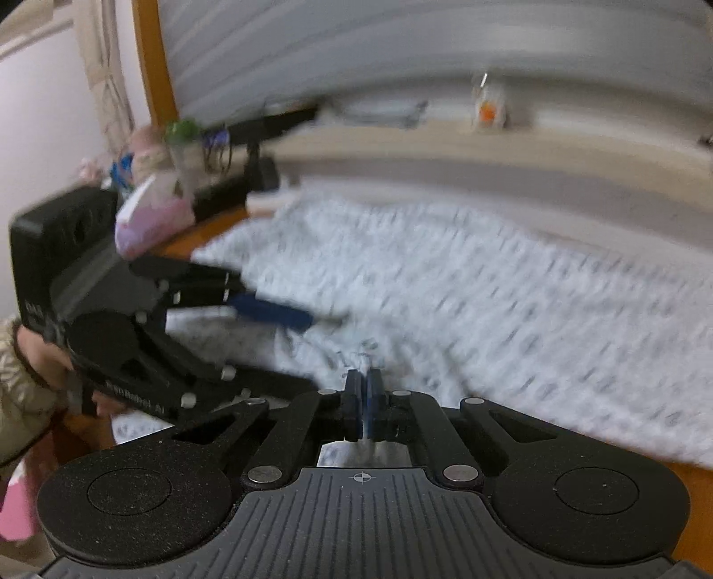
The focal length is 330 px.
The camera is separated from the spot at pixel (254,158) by 505 mm.
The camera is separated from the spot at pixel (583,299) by 216 mm.
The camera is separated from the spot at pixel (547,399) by 159 mm.
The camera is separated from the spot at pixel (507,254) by 283 mm.
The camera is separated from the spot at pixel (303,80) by 516 mm.
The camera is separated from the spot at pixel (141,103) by 912 mm.
